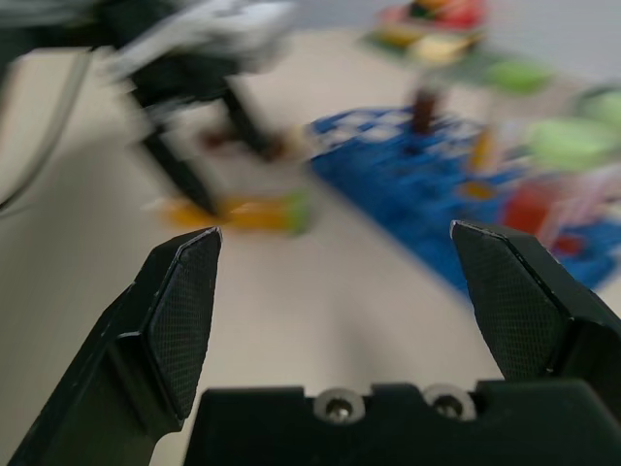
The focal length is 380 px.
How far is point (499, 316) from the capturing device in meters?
0.080

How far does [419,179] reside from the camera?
282mm

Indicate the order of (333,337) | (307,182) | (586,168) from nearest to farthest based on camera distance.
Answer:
1. (586,168)
2. (333,337)
3. (307,182)

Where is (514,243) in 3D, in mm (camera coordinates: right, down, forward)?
(43, 2, 78)

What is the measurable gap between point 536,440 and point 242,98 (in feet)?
0.971

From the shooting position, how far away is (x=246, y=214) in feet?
0.934

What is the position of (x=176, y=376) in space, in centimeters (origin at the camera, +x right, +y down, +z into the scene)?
(-2.3, 2.6, 7.0)

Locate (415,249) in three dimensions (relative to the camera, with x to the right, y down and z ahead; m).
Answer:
(0.079, 0.013, 0.274)

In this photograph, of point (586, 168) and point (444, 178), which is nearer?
point (586, 168)

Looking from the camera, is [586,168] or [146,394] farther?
[586,168]

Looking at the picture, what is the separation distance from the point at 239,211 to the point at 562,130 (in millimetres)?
203

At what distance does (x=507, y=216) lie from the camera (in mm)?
212

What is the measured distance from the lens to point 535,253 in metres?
0.074

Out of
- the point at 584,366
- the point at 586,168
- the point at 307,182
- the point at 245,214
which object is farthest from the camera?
the point at 307,182

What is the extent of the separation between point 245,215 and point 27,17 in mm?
172

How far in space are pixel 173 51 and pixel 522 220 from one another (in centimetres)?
20.3

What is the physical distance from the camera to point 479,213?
25.3 centimetres

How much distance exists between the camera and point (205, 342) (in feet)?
0.286

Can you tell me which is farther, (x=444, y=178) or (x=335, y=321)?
(x=444, y=178)

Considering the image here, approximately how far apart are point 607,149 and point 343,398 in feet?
0.594

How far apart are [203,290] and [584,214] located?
0.824 ft

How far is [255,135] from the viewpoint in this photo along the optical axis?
0.325 metres

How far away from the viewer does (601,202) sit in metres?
0.236
